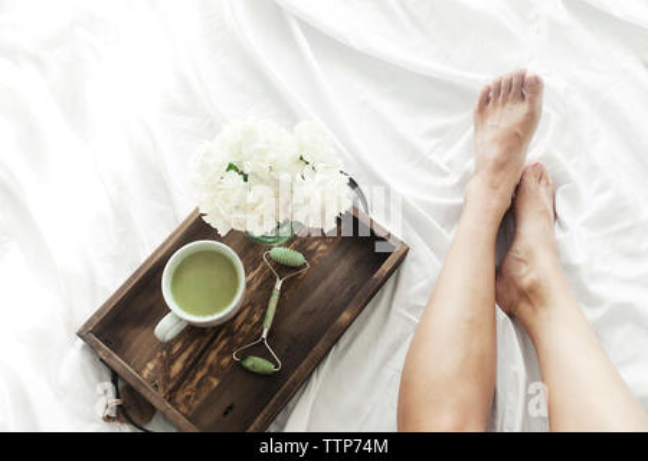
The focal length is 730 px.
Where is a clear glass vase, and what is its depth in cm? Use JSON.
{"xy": [275, 234], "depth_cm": 76.0}
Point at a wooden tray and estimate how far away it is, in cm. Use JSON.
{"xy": [208, 353], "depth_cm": 84.0}
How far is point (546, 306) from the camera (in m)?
0.874
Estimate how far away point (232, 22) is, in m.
0.999
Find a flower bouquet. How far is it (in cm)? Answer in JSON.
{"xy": [270, 180], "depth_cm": 69.1}
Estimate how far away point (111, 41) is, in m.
1.006
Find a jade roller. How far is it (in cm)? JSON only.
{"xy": [271, 310], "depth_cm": 84.8}
